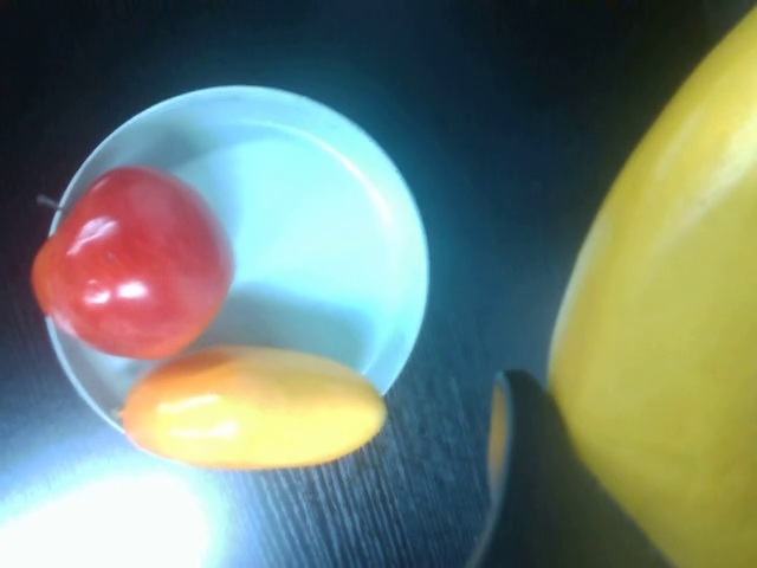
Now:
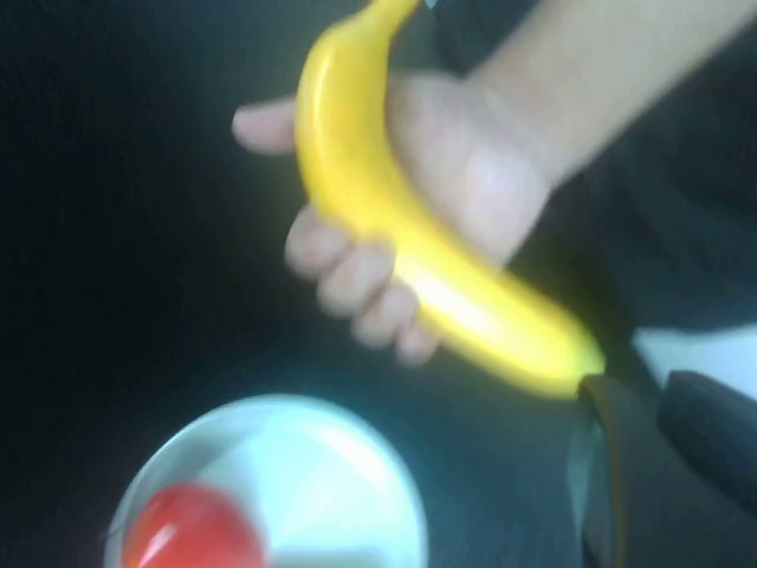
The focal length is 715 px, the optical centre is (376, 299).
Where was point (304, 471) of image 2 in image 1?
[330, 180]
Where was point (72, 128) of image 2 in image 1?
out of view
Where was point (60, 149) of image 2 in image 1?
out of view
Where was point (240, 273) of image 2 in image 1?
out of view
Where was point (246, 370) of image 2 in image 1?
[288, 35]
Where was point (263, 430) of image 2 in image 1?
[293, 114]
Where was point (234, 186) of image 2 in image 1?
out of view
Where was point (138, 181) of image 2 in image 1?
out of view
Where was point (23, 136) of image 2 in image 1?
out of view
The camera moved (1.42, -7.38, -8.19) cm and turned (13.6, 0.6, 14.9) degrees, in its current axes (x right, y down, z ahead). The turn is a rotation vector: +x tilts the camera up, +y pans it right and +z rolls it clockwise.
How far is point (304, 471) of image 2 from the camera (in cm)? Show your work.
Same point in image 1: (330, 180)
Lens distortion: small
Without the rotation = (330, 180) rotated by (-13.6, -0.6, -14.9) degrees = (316, 366)
Disparity in y = 366 - 471 = -105 px
Pixels from centre = 366 - 299 = 67 px
Depth = (focal length · move down - pixels from centre · move ahead) / disparity = (715 · (-7.38) - 67 · (-8.19)) / (-105) = (-5276.7 - (-548.73)) / (-105) = -4727.97 / (-105) = 45.0 cm
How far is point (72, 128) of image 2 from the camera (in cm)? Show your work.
Same point in image 1: out of view, so can't triangulate
Depth by eye ≈ 45.8 cm
